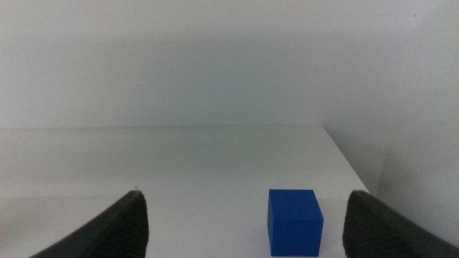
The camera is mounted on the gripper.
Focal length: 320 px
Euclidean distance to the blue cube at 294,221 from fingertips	8.2in
